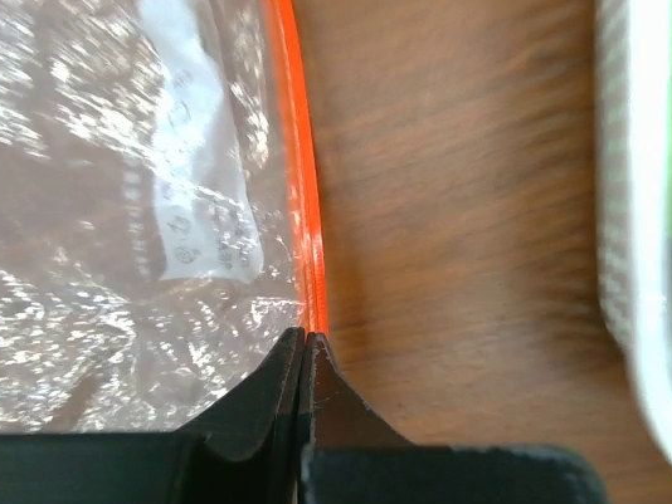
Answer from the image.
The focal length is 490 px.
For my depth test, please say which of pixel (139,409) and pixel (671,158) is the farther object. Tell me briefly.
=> Of the pair pixel (139,409) and pixel (671,158), the one farther out is pixel (139,409).
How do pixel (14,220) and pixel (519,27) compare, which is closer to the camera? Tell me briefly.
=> For pixel (14,220) versus pixel (519,27), closer to the camera is pixel (519,27).
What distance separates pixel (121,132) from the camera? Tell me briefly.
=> Pixel (121,132) lies at roughly 0.243 m from the camera.
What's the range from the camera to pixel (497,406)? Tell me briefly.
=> The depth of pixel (497,406) is 0.237 m.
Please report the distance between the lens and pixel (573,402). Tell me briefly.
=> The camera sees pixel (573,402) at a depth of 0.232 m.
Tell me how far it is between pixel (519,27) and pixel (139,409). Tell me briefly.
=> Taking depth into account, pixel (519,27) and pixel (139,409) are 0.263 m apart.
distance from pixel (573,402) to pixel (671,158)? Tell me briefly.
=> The direct distance between pixel (573,402) and pixel (671,158) works out to 0.121 m.
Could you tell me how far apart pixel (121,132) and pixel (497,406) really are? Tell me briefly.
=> Pixel (121,132) and pixel (497,406) are 0.229 m apart.
